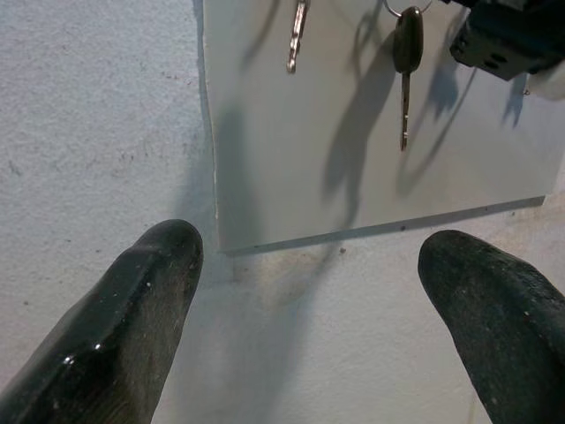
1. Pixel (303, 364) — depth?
309 millimetres
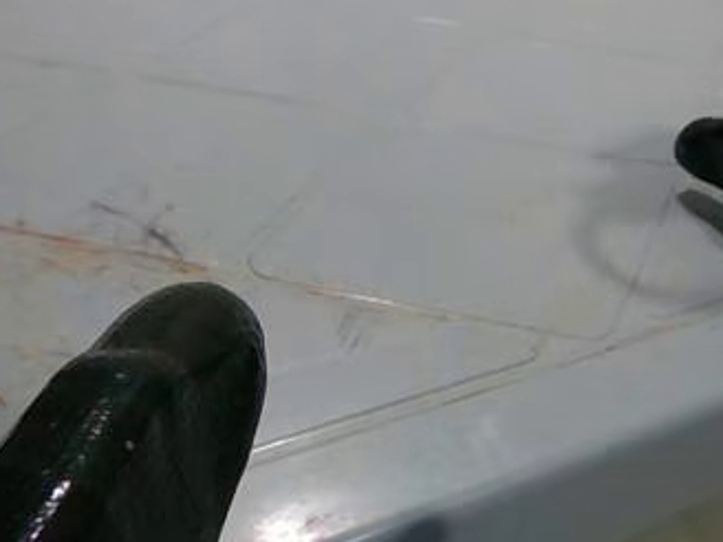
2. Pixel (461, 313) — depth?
241 millimetres
